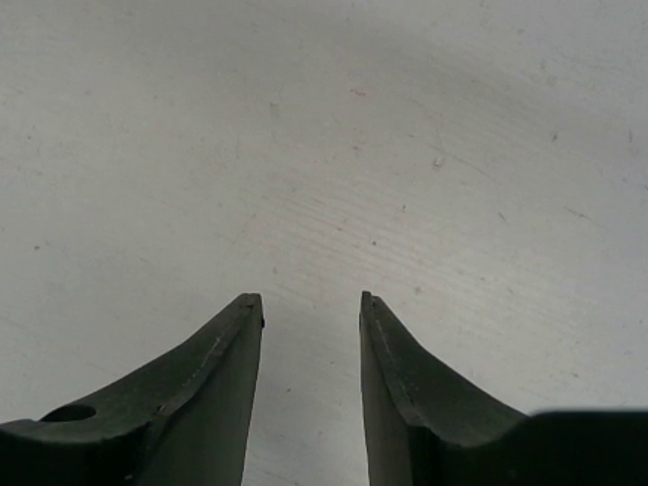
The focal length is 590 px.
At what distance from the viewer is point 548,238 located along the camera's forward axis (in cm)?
22.1

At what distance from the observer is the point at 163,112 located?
221 mm

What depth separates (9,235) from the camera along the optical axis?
214mm

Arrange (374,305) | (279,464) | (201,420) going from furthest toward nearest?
(279,464) > (374,305) > (201,420)

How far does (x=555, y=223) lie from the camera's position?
0.726 feet

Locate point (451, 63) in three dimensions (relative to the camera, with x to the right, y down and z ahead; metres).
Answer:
(0.049, -0.070, 0.226)

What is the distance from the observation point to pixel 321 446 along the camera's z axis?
21.0cm

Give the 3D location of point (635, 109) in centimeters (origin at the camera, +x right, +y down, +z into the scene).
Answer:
(12.2, -5.2, 22.7)

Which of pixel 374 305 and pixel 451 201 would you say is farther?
pixel 451 201

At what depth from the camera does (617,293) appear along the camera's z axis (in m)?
0.219

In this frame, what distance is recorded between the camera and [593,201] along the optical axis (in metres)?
0.223

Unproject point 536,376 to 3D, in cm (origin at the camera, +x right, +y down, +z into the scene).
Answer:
(7.9, 4.9, 21.5)

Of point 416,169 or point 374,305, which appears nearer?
point 374,305

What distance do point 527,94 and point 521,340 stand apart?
0.094 metres

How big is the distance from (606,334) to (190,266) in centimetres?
15.7

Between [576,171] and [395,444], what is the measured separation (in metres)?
0.176

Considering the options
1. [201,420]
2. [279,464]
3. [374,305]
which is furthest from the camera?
[279,464]

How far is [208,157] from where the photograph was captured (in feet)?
0.720

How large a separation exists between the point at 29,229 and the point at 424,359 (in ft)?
0.561

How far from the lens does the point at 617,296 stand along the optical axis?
219 millimetres

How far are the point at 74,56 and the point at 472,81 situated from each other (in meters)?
0.152

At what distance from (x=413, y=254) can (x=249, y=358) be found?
103 millimetres

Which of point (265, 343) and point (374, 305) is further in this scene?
point (265, 343)
